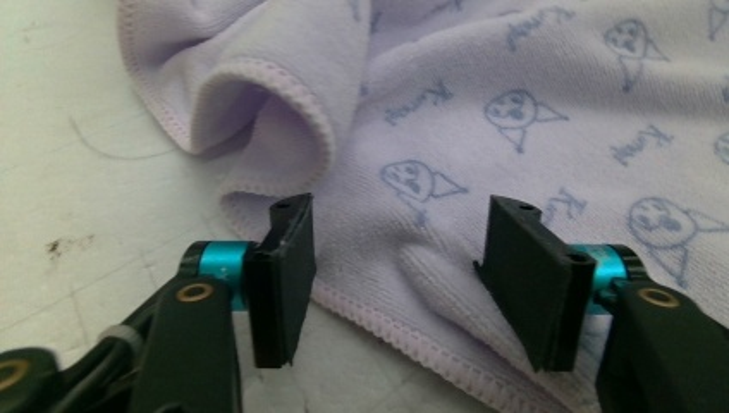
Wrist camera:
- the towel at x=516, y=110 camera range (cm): 13.5
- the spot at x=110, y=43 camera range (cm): 16.0
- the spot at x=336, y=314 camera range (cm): 8.7
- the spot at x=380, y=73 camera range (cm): 12.9
